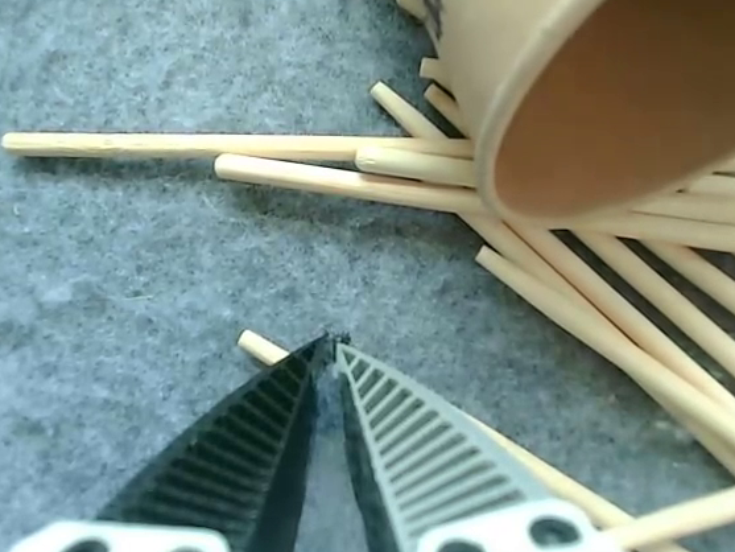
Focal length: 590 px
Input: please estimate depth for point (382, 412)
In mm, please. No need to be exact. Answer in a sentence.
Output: The camera sees point (382, 412) at a depth of 106 millimeters.
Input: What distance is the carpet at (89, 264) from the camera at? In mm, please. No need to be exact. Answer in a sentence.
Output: The range from the camera to the carpet at (89, 264) is 143 millimeters.
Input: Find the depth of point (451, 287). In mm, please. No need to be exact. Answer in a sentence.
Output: Point (451, 287) appears at a camera distance of 138 millimeters.
